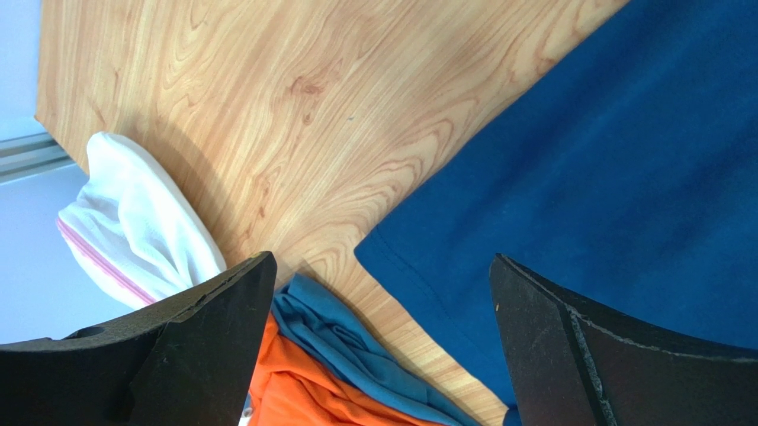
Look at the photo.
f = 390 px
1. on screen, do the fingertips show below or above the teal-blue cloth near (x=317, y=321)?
In the picture, the fingertips are above the teal-blue cloth near (x=317, y=321).
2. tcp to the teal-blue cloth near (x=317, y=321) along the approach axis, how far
4.8 cm more.
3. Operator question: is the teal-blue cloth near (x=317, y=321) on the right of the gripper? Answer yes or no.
No.
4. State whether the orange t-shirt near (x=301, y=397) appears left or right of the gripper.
The answer is left.
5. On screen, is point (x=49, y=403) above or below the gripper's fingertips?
Point (x=49, y=403) appears below the gripper's fingertips in the picture.
